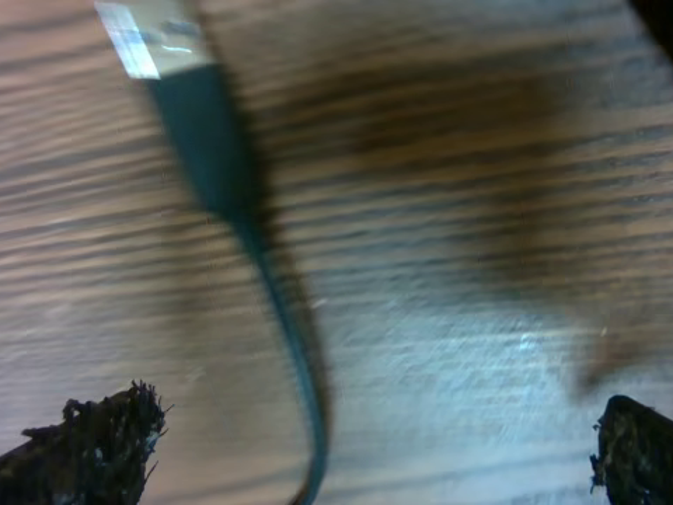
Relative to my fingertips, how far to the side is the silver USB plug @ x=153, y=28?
left 0.044 m
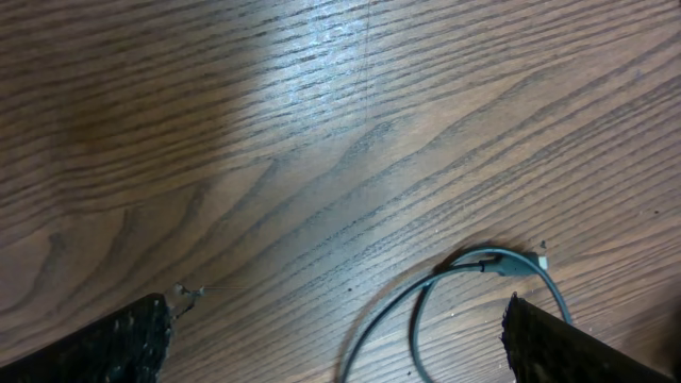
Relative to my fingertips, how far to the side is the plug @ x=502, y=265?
right 0.093 m
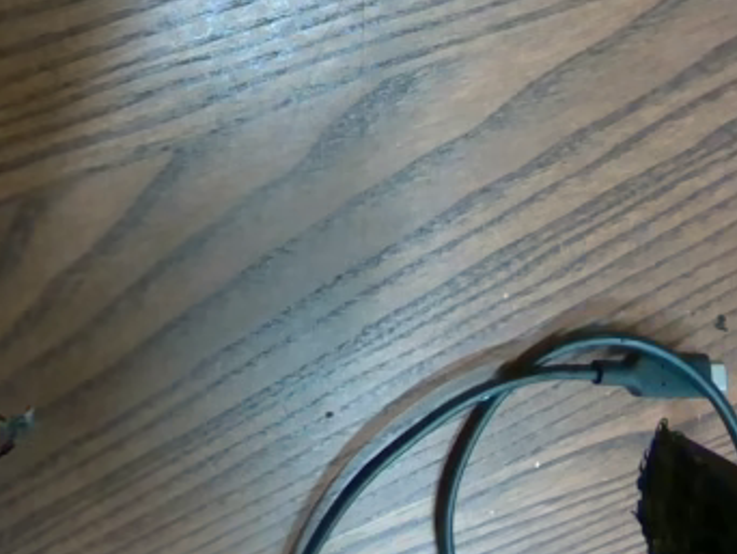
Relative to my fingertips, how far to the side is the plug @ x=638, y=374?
right 0.093 m
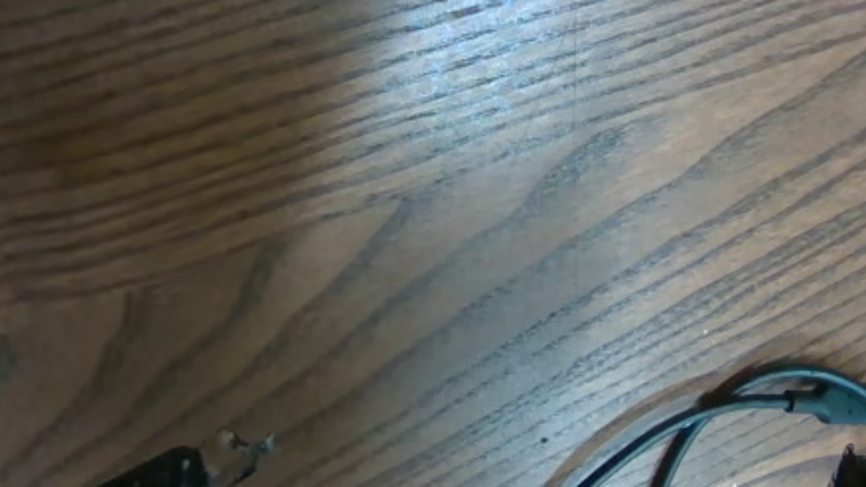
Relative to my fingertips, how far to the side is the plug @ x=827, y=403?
right 0.093 m
